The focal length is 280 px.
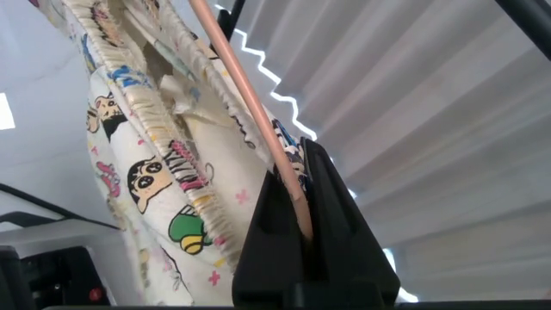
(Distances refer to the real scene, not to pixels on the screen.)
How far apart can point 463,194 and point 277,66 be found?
3.605 ft

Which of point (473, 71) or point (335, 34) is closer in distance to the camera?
point (473, 71)

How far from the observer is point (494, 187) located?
0.908m

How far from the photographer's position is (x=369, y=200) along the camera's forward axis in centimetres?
133.2

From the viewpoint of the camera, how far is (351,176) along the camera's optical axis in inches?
56.44

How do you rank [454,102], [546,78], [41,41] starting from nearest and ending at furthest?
1. [546,78]
2. [454,102]
3. [41,41]

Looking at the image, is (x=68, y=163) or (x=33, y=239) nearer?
(x=33, y=239)

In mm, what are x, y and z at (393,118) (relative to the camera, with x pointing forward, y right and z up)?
(1141, 499, 148)

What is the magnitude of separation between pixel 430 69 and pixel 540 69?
0.288 meters

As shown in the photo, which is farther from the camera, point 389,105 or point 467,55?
point 389,105

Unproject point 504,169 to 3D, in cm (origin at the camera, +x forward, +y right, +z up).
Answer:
(86.7, 74.1, -4.8)

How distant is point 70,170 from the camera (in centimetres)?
102.1

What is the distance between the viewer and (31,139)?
101.8 centimetres

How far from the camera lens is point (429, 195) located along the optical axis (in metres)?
1.094

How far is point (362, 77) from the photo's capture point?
118.8cm

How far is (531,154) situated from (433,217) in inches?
16.14

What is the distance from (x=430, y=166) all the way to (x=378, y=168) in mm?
259

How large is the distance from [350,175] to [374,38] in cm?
66.5

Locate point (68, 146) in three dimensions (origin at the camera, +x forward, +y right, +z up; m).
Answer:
(1.054, -0.773, 0.028)

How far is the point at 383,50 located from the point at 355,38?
13.5cm

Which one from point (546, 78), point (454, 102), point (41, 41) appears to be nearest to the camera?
point (546, 78)

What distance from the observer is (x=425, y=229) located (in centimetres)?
115.8

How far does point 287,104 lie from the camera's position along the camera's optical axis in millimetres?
1585
